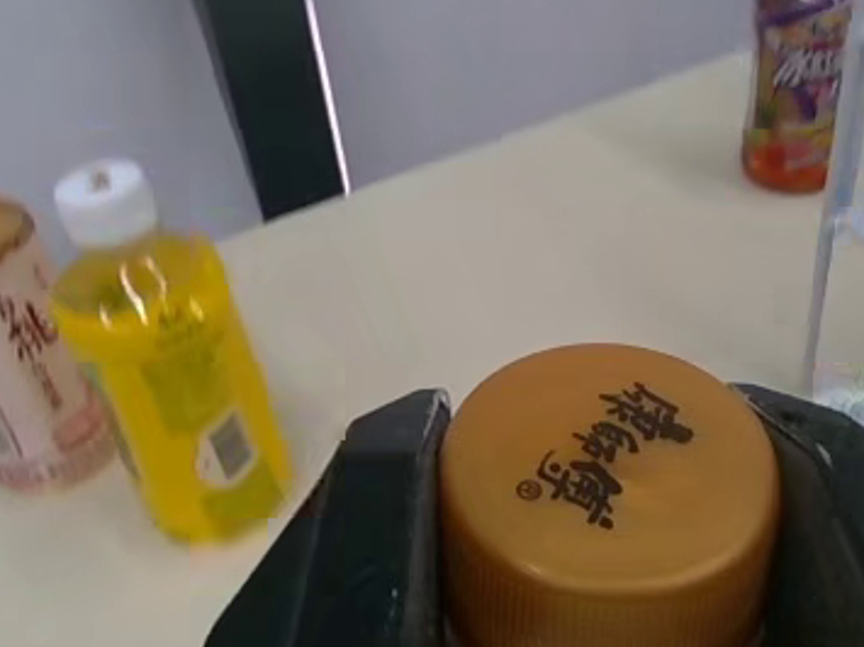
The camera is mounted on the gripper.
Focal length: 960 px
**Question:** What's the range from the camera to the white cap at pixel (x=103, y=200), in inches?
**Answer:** 12.1

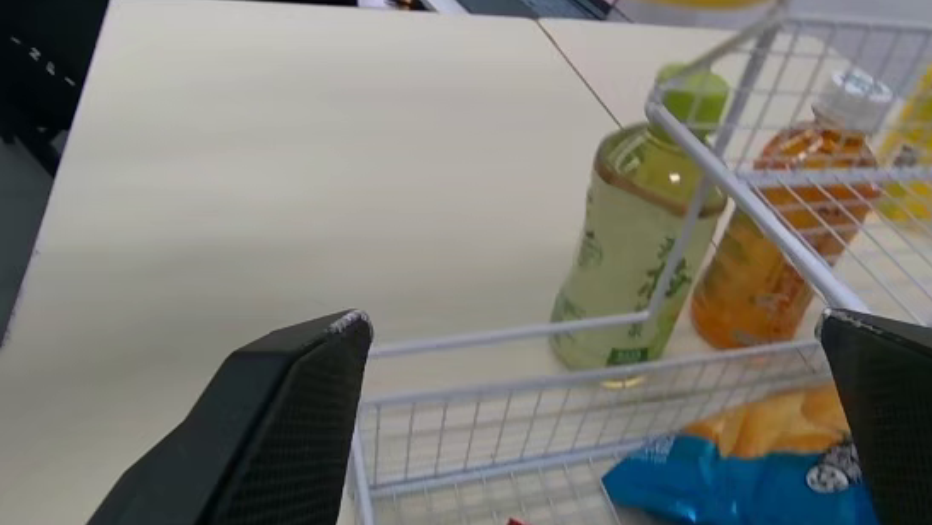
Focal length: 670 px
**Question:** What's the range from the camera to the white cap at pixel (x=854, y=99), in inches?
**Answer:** 11.5

